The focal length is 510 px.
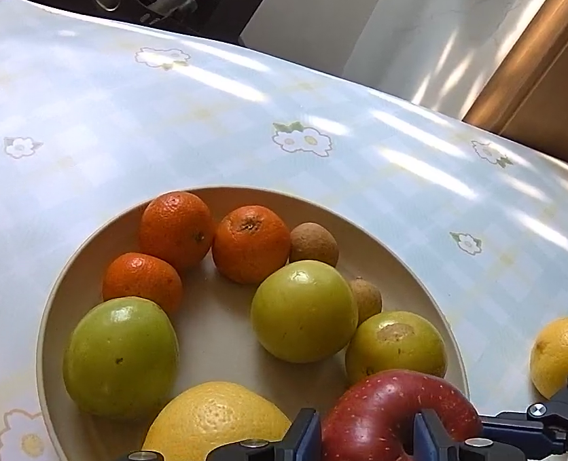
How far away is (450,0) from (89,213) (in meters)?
0.665

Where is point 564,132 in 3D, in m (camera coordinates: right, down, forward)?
(0.326, -0.127, 0.528)

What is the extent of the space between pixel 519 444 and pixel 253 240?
150 mm

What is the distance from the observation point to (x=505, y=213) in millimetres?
391

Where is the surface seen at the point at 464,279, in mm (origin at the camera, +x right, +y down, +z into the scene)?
(119, 31, 320)

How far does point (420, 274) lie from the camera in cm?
31.0

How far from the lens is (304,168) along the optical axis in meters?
0.344

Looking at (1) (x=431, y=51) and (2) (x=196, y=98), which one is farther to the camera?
(1) (x=431, y=51)

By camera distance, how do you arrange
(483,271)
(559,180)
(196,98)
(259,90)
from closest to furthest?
1. (483,271)
2. (196,98)
3. (259,90)
4. (559,180)

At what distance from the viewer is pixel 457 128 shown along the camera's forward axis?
0.462 meters

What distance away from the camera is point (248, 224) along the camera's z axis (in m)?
0.242

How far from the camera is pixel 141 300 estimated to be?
0.188 metres

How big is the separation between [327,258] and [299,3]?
36.19 inches

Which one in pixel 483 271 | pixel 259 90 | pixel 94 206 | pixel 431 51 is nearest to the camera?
pixel 94 206

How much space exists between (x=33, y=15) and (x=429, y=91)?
555 mm

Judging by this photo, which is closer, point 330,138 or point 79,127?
point 79,127

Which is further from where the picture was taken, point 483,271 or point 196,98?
point 196,98

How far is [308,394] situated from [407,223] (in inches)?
6.23

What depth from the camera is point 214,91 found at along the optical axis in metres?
0.375

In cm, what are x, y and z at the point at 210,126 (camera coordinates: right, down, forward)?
(-5.2, -7.2, 34.4)

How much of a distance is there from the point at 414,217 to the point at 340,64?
887mm

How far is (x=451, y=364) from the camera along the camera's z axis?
23.7 centimetres

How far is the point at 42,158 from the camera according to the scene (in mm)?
280
